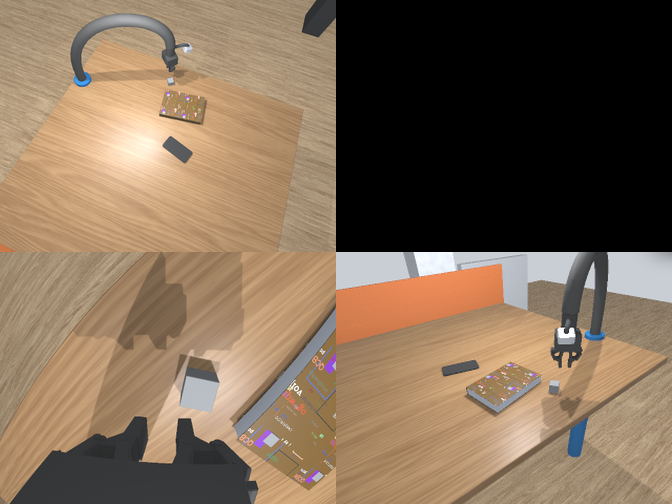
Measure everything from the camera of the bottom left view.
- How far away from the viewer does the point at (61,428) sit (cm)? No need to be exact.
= 27
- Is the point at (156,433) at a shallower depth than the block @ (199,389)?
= no
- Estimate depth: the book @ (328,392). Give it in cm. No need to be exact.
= 19
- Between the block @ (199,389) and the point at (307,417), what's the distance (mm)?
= 121
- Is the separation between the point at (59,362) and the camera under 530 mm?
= yes
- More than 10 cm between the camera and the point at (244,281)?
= yes
